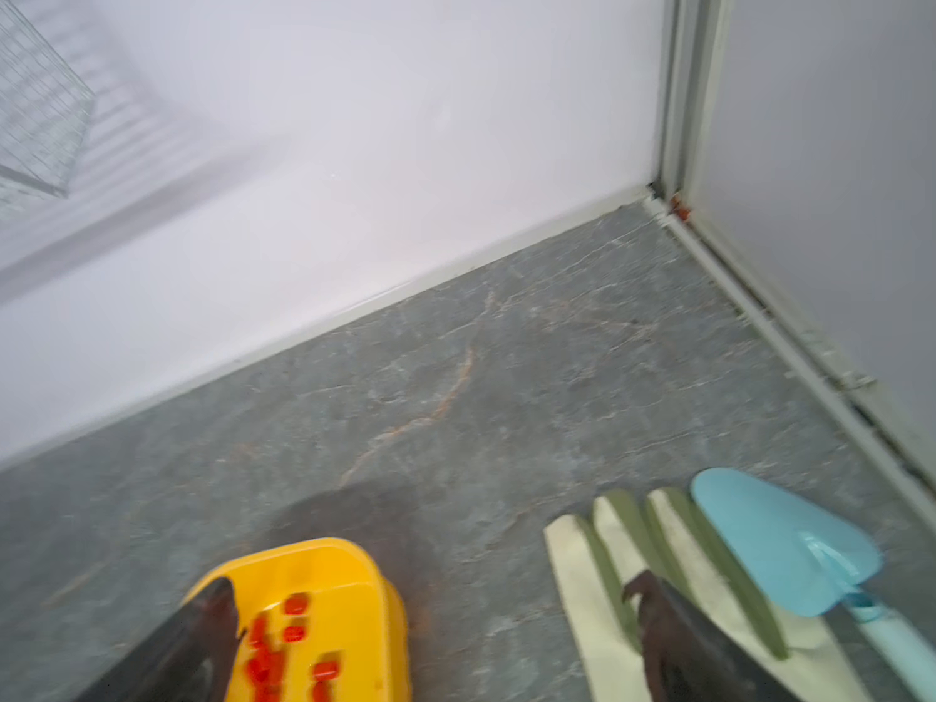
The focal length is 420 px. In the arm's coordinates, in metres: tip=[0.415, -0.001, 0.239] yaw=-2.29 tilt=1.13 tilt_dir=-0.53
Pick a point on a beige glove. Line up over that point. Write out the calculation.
Beige glove: pixel (816, 674)
Going straight down, the gripper lands at: (568, 664)
Offset right in the image ≈ 0.125 m
Offset up in the image ≈ -0.006 m
Image right, in the arm's axes = (cos(yaw), sin(yaw)) = (cos(-2.29), sin(-2.29)) = (-0.659, -0.752)
Image up, in the arm's axes = (-sin(yaw), cos(yaw)) = (0.752, -0.659)
Move = offset right × image right + offset up × image up = 0.125 × (-0.659, -0.752) + (-0.006) × (0.752, -0.659) = (-0.087, -0.090) m
Target = tip + move = (0.415, -0.001) + (-0.087, -0.090) = (0.328, -0.091) m
Distance to move = √((-0.087)² + (-0.090)²) = 0.125 m
Already lined up (within 0.02 m)? 0.125 ≥ 0.02, so no
